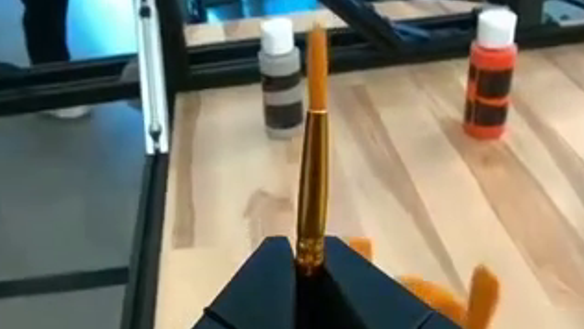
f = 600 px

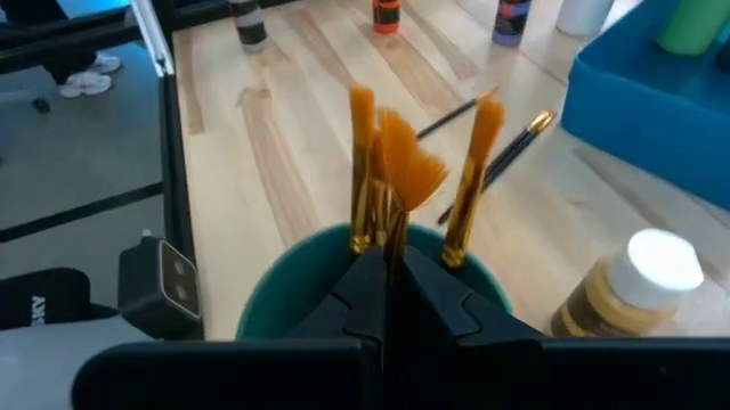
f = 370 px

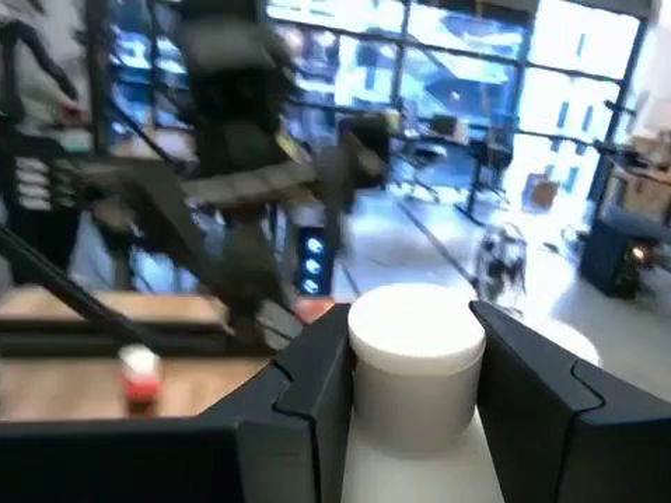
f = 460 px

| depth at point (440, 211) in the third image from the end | 426mm |
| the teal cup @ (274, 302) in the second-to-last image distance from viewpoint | 131mm |
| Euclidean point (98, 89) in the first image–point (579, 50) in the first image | 485mm |
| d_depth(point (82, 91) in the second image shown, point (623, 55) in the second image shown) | 1481mm |
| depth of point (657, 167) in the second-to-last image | 286mm |
